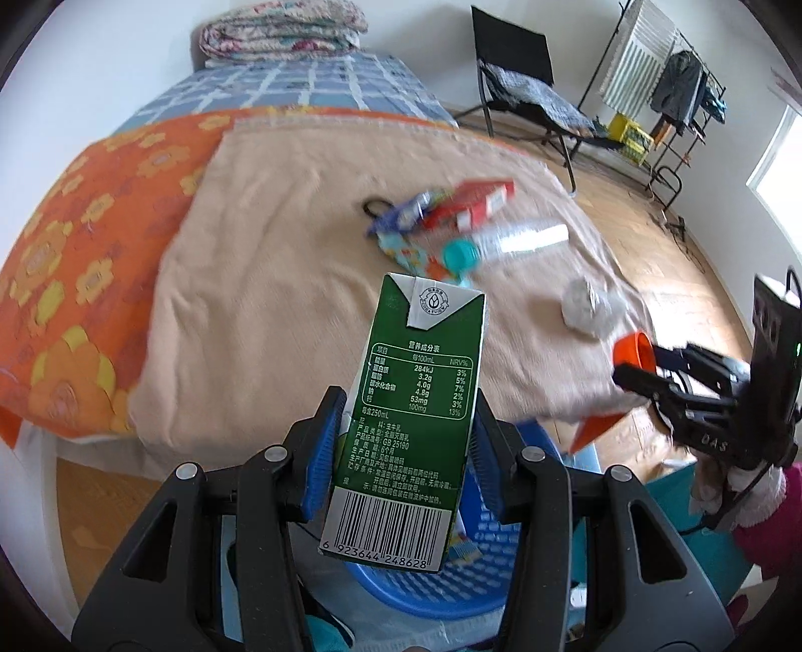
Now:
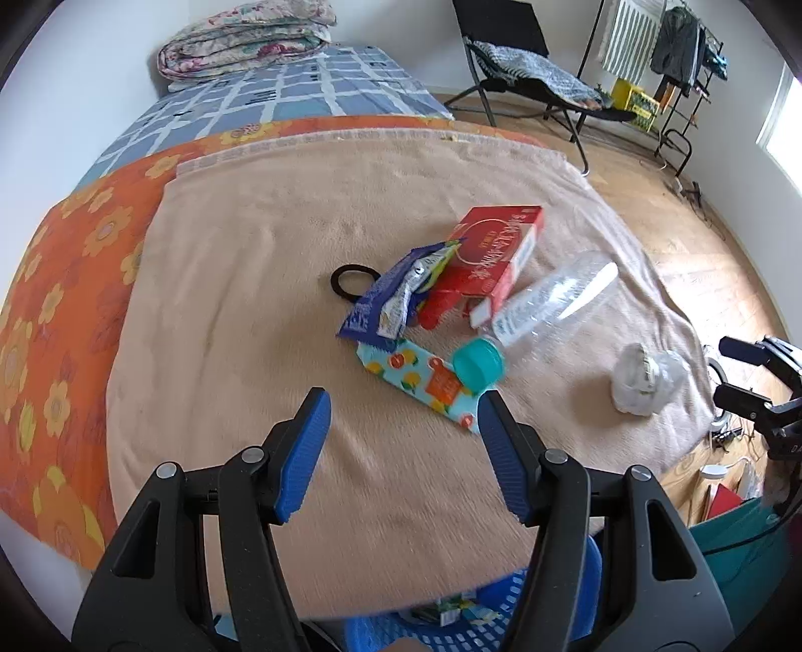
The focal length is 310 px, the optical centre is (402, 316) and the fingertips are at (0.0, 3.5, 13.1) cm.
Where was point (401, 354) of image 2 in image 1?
[408, 250]
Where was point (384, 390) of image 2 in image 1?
[396, 268]
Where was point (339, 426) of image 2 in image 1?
[363, 282]
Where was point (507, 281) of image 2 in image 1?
[483, 210]
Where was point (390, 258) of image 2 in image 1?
[404, 199]
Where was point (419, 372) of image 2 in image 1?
[420, 261]
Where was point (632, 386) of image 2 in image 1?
[577, 304]
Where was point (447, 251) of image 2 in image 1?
[444, 194]
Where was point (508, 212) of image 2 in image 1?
[488, 182]
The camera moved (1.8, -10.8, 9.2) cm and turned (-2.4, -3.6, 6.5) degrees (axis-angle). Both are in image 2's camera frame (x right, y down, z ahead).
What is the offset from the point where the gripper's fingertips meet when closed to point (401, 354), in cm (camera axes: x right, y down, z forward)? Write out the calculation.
In image 1: (408, 250)
Lens distortion: small
With the camera's turn undone = (408, 250) rotated by (2.4, 3.6, -6.5) degrees = (419, 235)
Shift in y = 235 − 354 = -119 px
Pixels from centre = 235 − 316 = -81 px
Depth = (focal length × move down − pixels from centre × move ahead) / shift = (310 × (-10.8) − (-81) × 9.2) / (-119) = (-3348 − (-745.2)) / (-119) = -2602.8 / (-119) = 21.9 cm
Right of the camera = (x − centre x) × depth / focal length = (401 − 402) × 21.9 / 310 = -0.1 cm
Down from the camera = (y − centre y) × depth / focal length = (354 − 316) × 21.9 / 310 = 2.7 cm
Offset = (right, down, depth) − fingertips = (-0.1, 2.7, 21.9) − (0.0, 3.5, 13.1) = (-0.1, -0.8, 8.8) cm
Between the fingers? no
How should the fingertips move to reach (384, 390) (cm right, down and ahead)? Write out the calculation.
In image 1: (396, 268)
Lens distortion: small
With the camera's turn undone = (396, 268) rotated by (2.4, 3.6, -6.5) degrees = (409, 255)
Shift in y = 255 − 390 = -135 px
Pixels from centre = 255 − 316 = -61 px
Depth = (focal length × move down − pixels from centre × move ahead) / shift = (310 × (-10.8) − (-61) × 9.2) / (-135) = (-3348 − (-561.2)) / (-135) = -2786.8 / (-135) = 20.6 cm
Right of the camera ≈ -1.2 cm
Down from the camera ≈ 5.1 cm
Offset = (right, down, depth) − fingertips = (-1.2, 5.1, 20.6) − (0.0, 3.5, 13.1) = (-1.2, 1.6, 7.5) cm
Between the fingers? no
